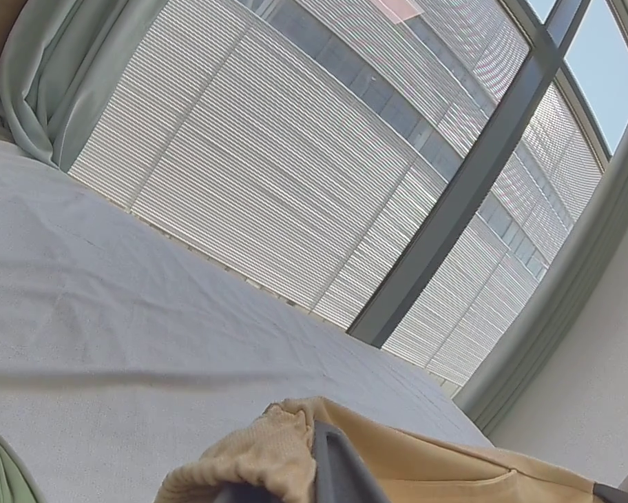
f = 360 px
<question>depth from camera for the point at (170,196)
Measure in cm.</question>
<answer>110.6</answer>
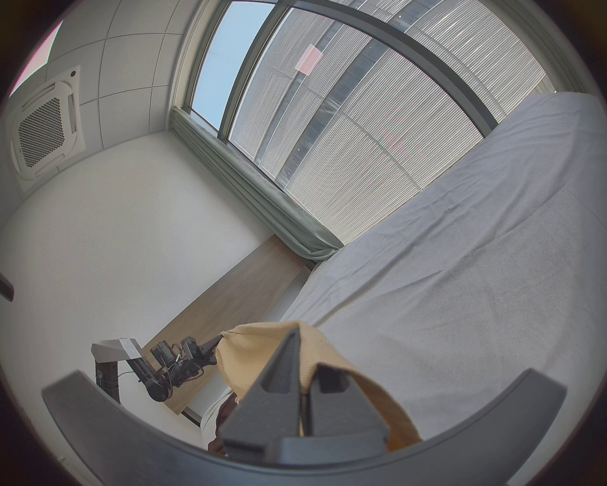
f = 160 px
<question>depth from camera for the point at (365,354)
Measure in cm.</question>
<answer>30.8</answer>
